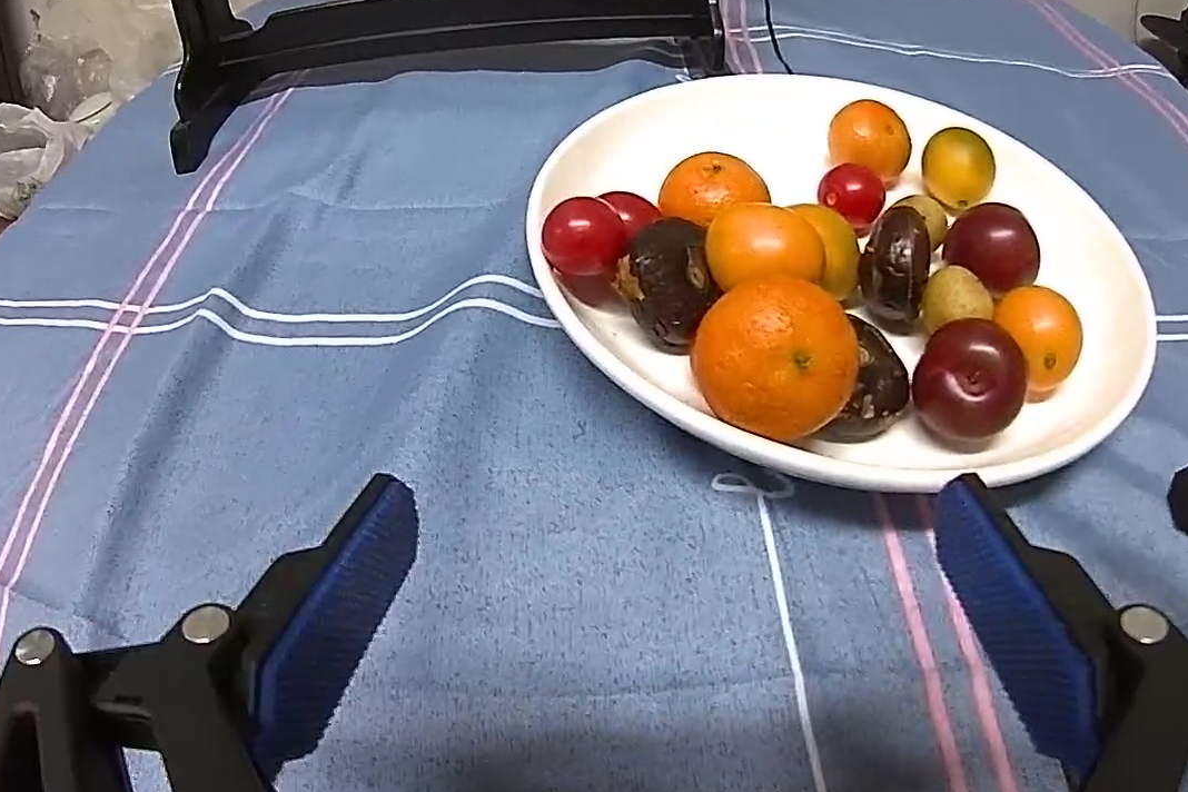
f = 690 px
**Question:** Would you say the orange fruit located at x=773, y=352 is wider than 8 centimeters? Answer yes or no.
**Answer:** no

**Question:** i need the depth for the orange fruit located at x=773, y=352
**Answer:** 16.8 centimeters

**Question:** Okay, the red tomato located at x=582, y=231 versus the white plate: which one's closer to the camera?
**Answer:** the red tomato

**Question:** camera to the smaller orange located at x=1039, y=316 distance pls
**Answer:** 20.9 centimeters

